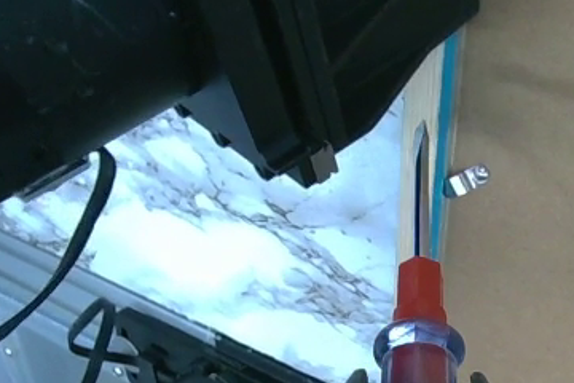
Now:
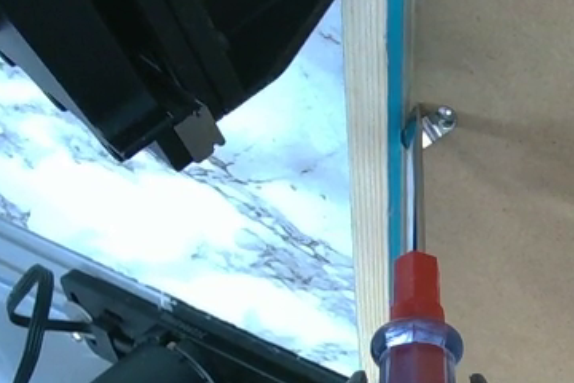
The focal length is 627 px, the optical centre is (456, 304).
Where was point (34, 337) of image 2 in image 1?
[95, 360]
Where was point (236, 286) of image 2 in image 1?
[280, 321]
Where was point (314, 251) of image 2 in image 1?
[356, 287]
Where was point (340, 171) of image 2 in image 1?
[386, 218]
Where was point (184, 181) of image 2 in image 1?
[245, 226]
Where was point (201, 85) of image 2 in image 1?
[322, 131]
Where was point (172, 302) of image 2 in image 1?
[217, 337]
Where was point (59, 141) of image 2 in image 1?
[136, 191]
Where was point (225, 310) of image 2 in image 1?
[266, 344]
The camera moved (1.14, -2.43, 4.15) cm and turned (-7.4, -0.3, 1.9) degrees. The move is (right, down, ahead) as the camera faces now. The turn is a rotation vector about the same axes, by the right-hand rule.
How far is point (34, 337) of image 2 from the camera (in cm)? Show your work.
In image 1: (95, 360)
Lens distortion: too large to triangulate
Depth by eye ≈ 32.5 cm
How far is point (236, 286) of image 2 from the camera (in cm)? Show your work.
In image 1: (280, 321)
Lens distortion: small
With the camera's turn undone = (280, 321) rotated by (7.4, 0.3, -1.9) degrees = (282, 246)
Parallax in x = 282 - 236 = 46 px
Pixels from centre = 282 - 456 = -174 px
Depth = (focal length × move right - pixels from centre × move ahead) / parallax = (627 × 1.14 - (-174) × 4.15) / 46 = (714.78 - (-722.1)) / 46 = 1436.88 / 46 = 31.2 cm
